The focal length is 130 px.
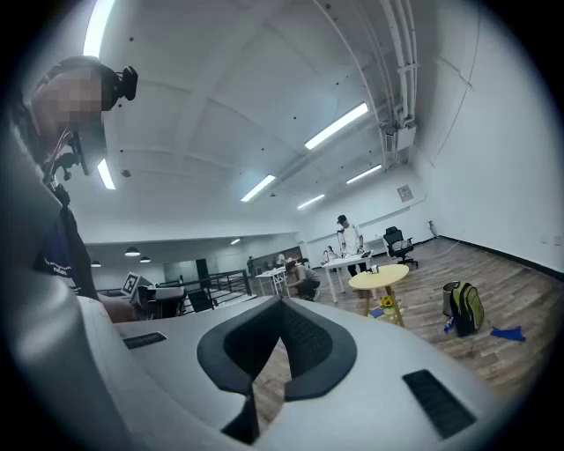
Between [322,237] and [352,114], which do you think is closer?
[352,114]

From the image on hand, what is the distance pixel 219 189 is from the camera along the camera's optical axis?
467.7 centimetres

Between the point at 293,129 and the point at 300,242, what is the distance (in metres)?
5.975

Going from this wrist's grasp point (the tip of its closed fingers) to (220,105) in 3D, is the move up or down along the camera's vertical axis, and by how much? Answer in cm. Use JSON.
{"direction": "up", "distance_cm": 241.7}

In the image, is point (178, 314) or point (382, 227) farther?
point (382, 227)

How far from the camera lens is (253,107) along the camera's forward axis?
2206 mm

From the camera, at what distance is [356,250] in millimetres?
2780

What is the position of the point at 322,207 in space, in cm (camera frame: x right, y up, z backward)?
(235.6, 86.0, -693.2)

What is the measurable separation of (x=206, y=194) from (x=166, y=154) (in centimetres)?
193.6

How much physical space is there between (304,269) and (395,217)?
4700 mm

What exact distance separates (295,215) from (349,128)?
218.99 inches

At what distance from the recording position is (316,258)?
7.238m

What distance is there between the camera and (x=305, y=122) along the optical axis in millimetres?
2791

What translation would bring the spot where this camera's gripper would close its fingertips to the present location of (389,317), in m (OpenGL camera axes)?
(1.109, -0.884, -0.825)

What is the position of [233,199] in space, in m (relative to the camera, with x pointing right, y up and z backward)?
(-1.851, 0.967, -5.187)

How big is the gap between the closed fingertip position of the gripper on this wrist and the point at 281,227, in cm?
665.7

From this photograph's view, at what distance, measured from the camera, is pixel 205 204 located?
168.29 inches

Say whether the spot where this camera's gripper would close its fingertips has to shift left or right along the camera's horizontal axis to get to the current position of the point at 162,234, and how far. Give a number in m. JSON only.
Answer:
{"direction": "left", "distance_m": 3.237}

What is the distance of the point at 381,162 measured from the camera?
4.187 m

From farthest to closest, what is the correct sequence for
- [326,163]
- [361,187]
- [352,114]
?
[361,187] → [326,163] → [352,114]

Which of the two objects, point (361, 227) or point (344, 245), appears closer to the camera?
point (344, 245)

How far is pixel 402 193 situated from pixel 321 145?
4.187 metres

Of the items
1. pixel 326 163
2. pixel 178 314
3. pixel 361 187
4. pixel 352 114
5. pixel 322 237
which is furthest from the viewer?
pixel 322 237

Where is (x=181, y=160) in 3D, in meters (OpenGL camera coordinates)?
(-2.695, 1.730, -2.998)

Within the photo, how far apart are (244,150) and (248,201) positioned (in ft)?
8.531

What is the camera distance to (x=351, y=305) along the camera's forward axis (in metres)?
2.134

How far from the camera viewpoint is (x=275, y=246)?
8747 mm
